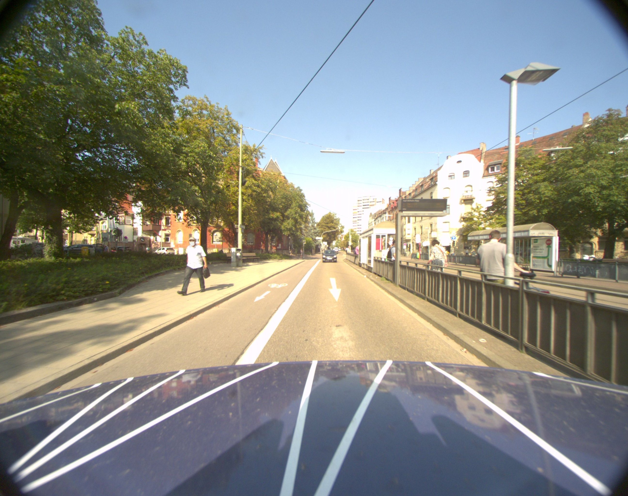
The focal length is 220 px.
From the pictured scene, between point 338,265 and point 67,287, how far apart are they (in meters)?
18.1

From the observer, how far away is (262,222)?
26.6 meters

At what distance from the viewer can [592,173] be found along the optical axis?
16.2 meters

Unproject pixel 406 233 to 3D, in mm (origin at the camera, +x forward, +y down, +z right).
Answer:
(60008, -4606, 24761)

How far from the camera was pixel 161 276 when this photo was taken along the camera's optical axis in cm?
998

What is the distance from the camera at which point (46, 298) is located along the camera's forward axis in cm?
461

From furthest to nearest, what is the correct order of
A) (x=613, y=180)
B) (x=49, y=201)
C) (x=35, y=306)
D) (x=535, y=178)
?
(x=535, y=178) > (x=613, y=180) > (x=49, y=201) > (x=35, y=306)

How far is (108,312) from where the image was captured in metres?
5.11

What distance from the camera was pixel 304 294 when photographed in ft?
25.8

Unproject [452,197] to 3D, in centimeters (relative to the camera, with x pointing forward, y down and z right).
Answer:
(4357, -1040, 2719)

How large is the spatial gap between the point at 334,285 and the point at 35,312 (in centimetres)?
828

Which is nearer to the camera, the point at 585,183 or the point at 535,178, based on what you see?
the point at 585,183

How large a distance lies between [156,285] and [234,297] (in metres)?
3.32

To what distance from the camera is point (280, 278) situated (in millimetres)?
11859

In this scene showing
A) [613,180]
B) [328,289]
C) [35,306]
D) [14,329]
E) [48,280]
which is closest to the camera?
[14,329]

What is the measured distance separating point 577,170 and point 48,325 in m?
30.9

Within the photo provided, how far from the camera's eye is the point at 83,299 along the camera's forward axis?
512 centimetres

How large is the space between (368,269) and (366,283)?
3.59m

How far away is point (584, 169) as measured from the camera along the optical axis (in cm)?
1742

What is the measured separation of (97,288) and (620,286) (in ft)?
60.9

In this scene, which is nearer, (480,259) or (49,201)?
(480,259)

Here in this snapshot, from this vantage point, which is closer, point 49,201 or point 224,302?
point 224,302

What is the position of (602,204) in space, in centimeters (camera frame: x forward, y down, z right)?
(1660, -347, 2161)
